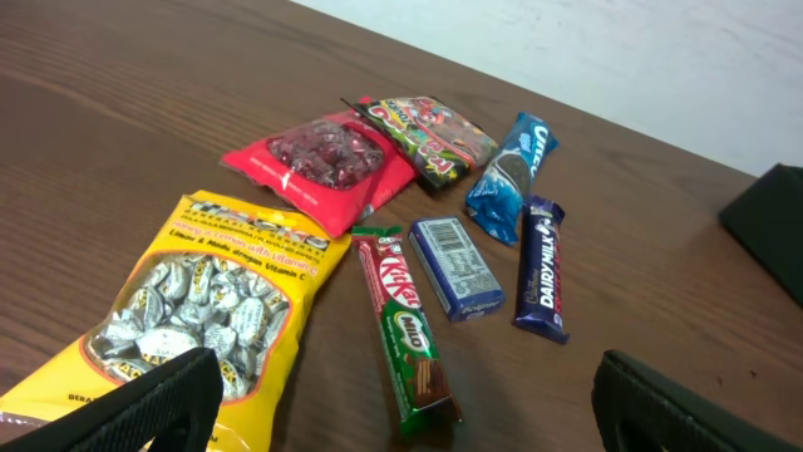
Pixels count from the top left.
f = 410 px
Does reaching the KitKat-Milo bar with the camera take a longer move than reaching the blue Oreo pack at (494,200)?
No
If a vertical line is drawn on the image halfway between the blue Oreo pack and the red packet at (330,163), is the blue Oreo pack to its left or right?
Right
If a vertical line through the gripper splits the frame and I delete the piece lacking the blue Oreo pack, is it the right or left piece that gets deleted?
Left
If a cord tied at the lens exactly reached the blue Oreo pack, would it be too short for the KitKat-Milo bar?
No
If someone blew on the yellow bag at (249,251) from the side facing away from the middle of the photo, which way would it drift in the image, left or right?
Right
